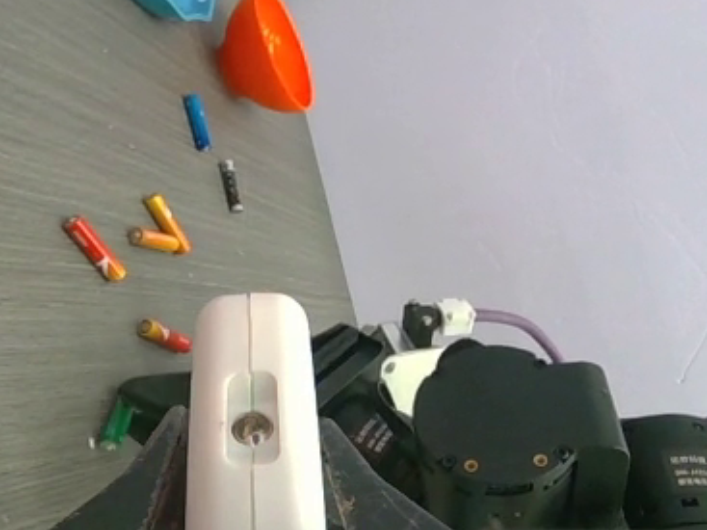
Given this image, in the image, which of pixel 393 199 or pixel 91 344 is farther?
pixel 393 199

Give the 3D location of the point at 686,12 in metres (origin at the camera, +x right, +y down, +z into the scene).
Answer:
(0.339, -0.257, 0.840)

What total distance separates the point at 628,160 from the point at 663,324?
17.5 centimetres

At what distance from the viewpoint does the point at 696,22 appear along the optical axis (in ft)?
2.744

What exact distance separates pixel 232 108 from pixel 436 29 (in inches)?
13.40

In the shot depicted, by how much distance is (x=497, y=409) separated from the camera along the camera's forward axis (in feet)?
0.848

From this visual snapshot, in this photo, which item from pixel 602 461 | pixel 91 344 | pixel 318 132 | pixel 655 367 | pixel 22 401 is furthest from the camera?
pixel 318 132

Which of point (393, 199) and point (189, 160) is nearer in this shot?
point (189, 160)

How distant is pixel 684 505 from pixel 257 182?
18.47 inches

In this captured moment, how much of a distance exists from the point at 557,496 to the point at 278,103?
0.483 metres

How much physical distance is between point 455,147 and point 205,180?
1.301 feet

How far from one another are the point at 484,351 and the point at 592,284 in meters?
0.589

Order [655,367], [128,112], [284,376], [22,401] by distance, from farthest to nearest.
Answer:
1. [655,367]
2. [128,112]
3. [22,401]
4. [284,376]

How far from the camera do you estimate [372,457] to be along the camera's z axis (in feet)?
1.058

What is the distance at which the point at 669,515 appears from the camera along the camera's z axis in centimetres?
29.3

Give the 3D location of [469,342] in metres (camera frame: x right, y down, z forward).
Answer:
(0.043, 0.029, 0.287)

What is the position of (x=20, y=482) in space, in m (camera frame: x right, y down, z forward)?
(-0.138, 0.090, 0.295)

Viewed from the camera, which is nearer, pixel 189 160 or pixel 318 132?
pixel 189 160

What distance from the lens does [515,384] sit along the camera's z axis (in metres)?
0.265

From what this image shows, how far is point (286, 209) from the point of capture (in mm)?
735

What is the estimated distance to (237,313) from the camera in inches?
4.26

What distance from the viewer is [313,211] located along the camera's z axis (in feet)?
2.689

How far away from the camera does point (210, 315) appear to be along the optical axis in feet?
0.357
